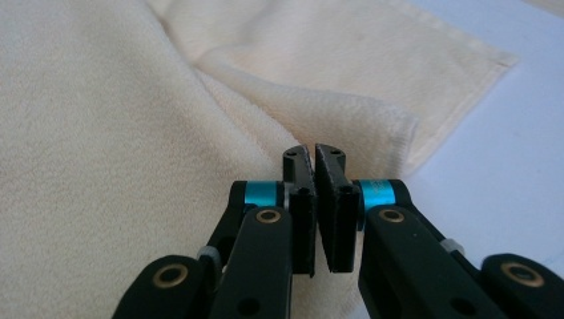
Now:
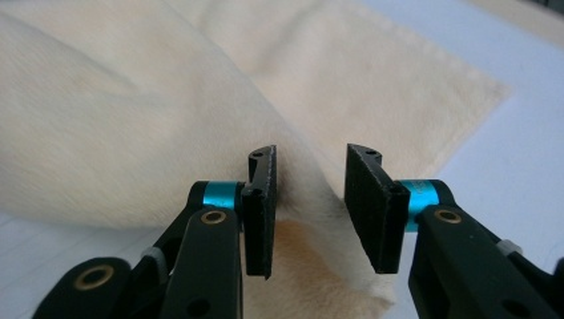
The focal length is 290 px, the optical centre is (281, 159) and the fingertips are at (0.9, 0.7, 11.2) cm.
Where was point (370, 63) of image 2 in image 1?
[362, 33]
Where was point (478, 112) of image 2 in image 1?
[481, 82]
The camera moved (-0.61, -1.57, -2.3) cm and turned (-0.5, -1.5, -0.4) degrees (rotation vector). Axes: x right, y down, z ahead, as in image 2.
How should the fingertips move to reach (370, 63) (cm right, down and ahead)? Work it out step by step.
Match in image 1: (362, 33)
Lens distortion: small
With the camera's turn undone = (362, 33) rotated by (0.5, 1.5, 0.4) degrees = (371, 30)
Shift in y = 30 - 63 = -33 px
Pixels from centre = 30 - 159 = -129 px
Depth = (focal length * move down - pixels from centre * move ahead) / shift = (290 * (-1.57) - (-129) * (-2.3)) / (-33) = (-455.3 - 296.7) / (-33) = -752 / (-33) = 22.8 cm
Right of the camera = (x - centre x) * depth / focal length = (370 - 281) * 22.8 / 290 = 7.0 cm
Down from the camera = (y - centre y) * depth / focal length = (63 - 159) * 22.8 / 290 = -7.5 cm
From the fingertips = (right, down, depth) - fingertips = (7.0, -7.5, 22.8) - (0.9, 0.7, 11.2) = (6.1, -8.2, 11.6) cm
Between the fingers? no
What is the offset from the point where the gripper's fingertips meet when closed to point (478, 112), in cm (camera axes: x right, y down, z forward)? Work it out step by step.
Match in image 1: (481, 82)
Lens distortion: small
With the camera's turn undone = (481, 82) rotated by (0.5, 1.5, 0.4) degrees = (493, 79)
Shift in y = 79 - 112 = -33 px
Pixels from centre = 79 - 159 = -80 px
Depth = (focal length * move down - pixels from centre * move ahead) / shift = (290 * (-1.57) - (-80) * (-2.3)) / (-33) = (-455.3 - 184) / (-33) = -639.3 / (-33) = 19.4 cm
Right of the camera = (x - centre x) * depth / focal length = (478 - 281) * 19.4 / 290 = 13.2 cm
Down from the camera = (y - centre y) * depth / focal length = (112 - 159) * 19.4 / 290 = -3.1 cm
From the fingertips = (right, down, depth) - fingertips = (13.2, -3.1, 19.4) - (0.9, 0.7, 11.2) = (12.3, -3.8, 8.2) cm
Between the fingers? no
